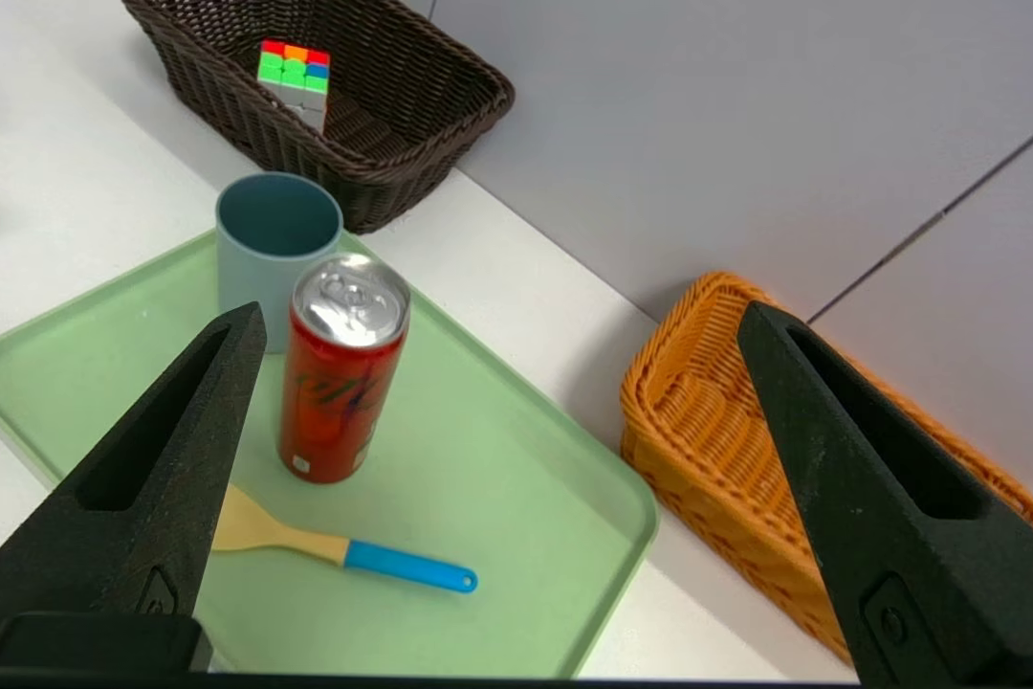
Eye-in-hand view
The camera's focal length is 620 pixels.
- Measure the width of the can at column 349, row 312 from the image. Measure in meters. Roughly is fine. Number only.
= 0.05
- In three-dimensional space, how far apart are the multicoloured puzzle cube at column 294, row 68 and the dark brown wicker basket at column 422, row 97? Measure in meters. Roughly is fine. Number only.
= 0.12
